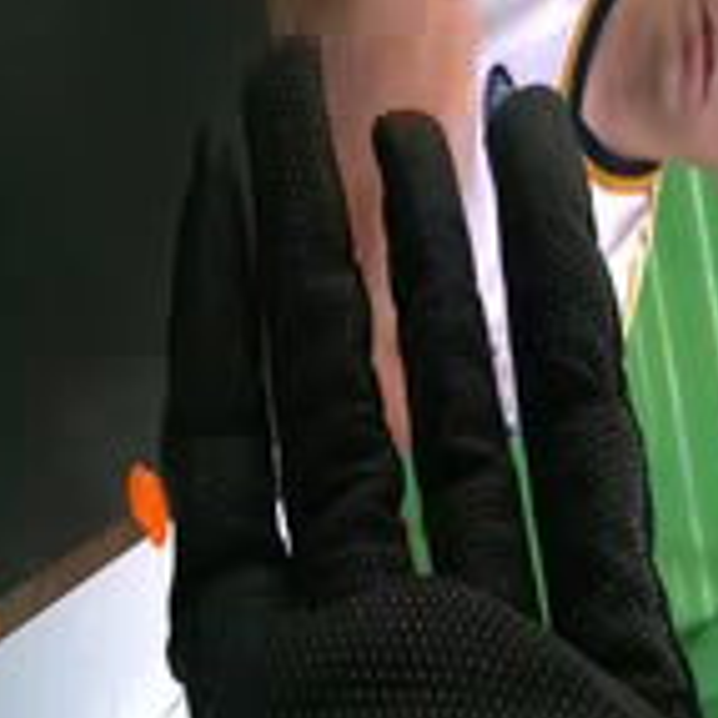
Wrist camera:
In terms of distance from the camera, by what margin does pixel 47,2 exceed pixel 17,499?
A) 4.6cm
B) 9.7cm
C) 20.5cm
=> A) 4.6cm
Now find how far pixel 238,62 is from pixel 158,640.
A) 22.4cm
B) 43.6cm
=> A) 22.4cm
How far apart are pixel 17,499 and pixel 153,419 in real space, point to point?
A) 13.0cm
B) 6.4cm
C) 1.5cm
D) 3.1cm
=> B) 6.4cm
How far is pixel 183,12 to pixel 47,2?
A) 9.7cm
B) 5.7cm
=> A) 9.7cm
So how far away from us is pixel 158,640 in this picture?
A) 37.2cm
B) 59.3cm
C) 23.4cm
D) 94.4cm
=> C) 23.4cm
When you look at this picture and think about how far things are from the camera, which would you say is nearer, pixel 87,409 or pixel 238,62?
A) pixel 87,409
B) pixel 238,62
=> A) pixel 87,409
Depth reading at pixel 153,419?
A) 25.0cm
B) 43.5cm
=> A) 25.0cm
distance camera pixel 183,12
A) 21.1cm
B) 50.3cm
C) 32.5cm
=> C) 32.5cm
